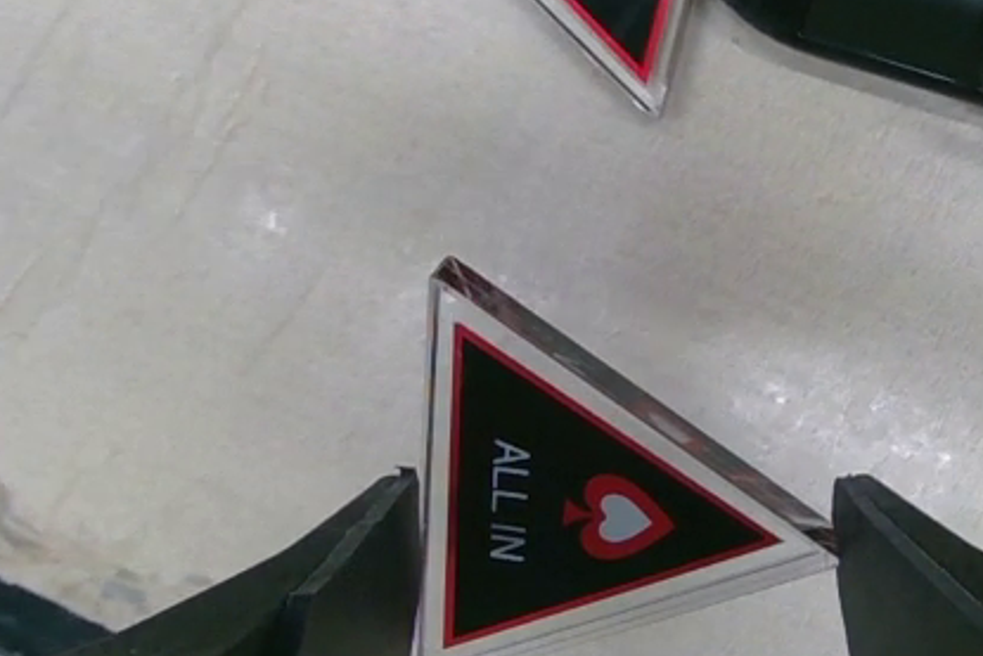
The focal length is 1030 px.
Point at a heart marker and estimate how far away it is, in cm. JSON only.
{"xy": [605, 524], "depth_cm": 14.8}
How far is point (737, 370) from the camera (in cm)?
20.8
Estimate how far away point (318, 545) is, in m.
0.108
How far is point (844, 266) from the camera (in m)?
0.200
